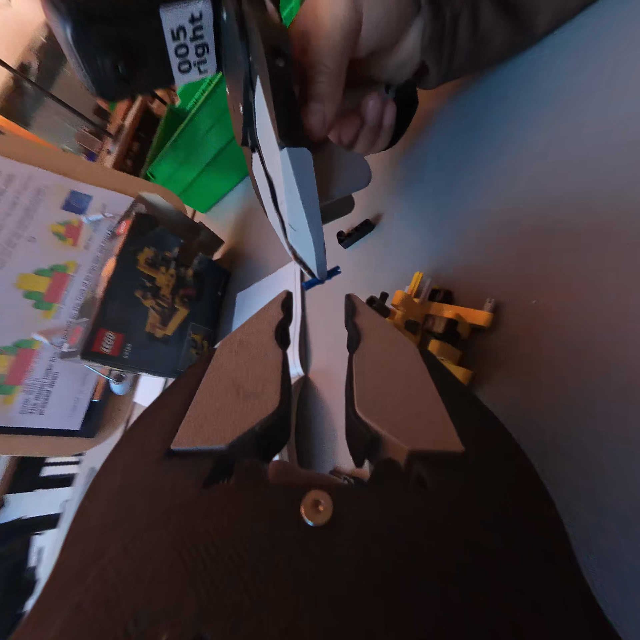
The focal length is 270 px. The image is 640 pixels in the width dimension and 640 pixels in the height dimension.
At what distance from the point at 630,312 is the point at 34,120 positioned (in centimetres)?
681.9

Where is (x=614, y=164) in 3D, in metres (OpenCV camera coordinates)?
(0.146, -0.077, 0.133)

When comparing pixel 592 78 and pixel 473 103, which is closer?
pixel 592 78

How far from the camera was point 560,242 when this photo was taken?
13.7cm

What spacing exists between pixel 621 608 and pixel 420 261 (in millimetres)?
171

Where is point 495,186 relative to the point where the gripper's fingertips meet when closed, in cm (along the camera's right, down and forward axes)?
(11.0, -6.9, 1.6)

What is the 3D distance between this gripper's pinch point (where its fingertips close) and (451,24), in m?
0.182

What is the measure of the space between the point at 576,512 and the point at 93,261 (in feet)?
1.463

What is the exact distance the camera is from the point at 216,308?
0.330 m

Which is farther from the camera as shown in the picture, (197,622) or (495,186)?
(495,186)

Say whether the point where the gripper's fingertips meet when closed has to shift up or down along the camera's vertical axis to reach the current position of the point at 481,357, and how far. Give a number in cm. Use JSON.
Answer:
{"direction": "down", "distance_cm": 3.5}

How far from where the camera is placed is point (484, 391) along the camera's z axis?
5.42 inches

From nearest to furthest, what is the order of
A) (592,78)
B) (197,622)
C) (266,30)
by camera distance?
(197,622)
(266,30)
(592,78)

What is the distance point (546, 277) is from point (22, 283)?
454 millimetres

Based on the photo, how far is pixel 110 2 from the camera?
0.125 metres

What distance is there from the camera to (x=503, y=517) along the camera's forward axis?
0.170ft

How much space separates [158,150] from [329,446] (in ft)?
1.790

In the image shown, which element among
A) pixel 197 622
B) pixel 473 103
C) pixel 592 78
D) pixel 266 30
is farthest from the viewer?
pixel 473 103

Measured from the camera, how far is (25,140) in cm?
32.6

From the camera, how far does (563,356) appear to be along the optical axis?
12.3 centimetres

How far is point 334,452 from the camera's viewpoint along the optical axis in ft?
0.591

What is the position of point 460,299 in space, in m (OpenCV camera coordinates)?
(0.083, -0.012, 0.160)

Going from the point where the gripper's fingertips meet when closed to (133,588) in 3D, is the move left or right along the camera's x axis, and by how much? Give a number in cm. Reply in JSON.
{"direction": "left", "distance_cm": 2.8}

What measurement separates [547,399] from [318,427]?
134 millimetres

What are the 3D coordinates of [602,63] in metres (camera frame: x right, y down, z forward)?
(0.159, -0.144, 0.151)

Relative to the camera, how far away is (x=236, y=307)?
312 mm
